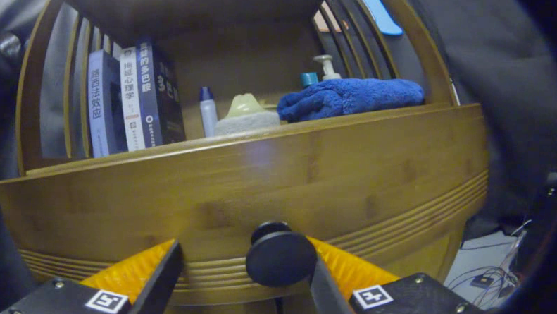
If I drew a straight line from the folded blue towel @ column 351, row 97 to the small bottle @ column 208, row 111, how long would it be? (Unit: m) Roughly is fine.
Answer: 0.29
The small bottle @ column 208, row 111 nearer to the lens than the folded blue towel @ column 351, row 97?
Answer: no
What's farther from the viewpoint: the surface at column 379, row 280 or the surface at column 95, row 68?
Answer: surface at column 95, row 68
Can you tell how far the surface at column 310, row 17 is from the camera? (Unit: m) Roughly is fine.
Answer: 0.54
